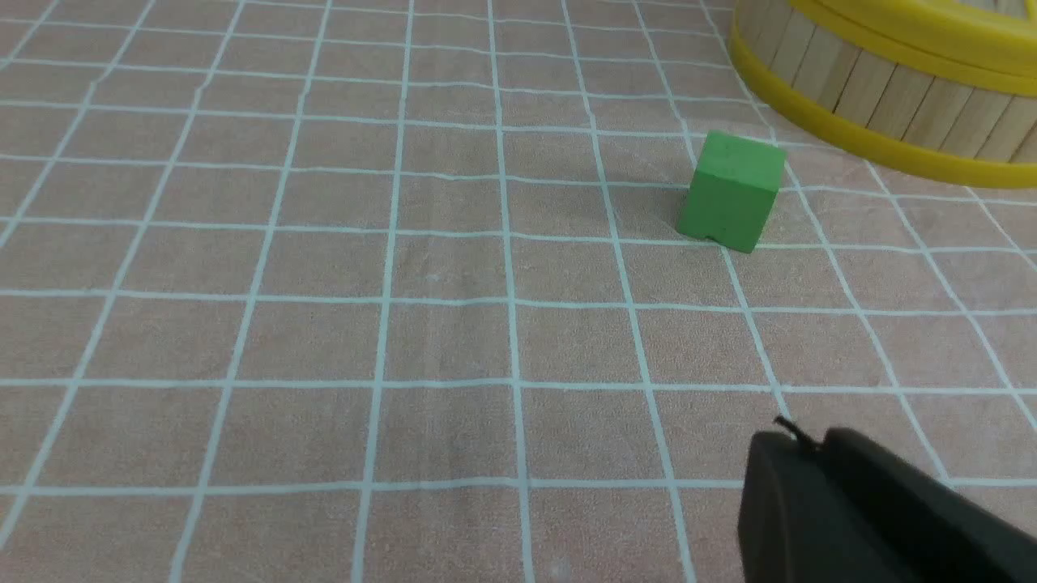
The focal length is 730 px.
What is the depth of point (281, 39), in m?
0.419
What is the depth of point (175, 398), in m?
0.248
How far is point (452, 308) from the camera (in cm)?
28.9
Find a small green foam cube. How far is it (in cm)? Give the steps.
Position in the image: (736, 180)
Opposite edges: (717, 241), (749, 140)
Span in the image = √((749 − 717)² + (241 − 140)²) = 106 px
Actual span ≈ 4.7 cm
Distance = focal length × actual span / span in the image = 730 × 4.7 / 106 = 32.4 cm
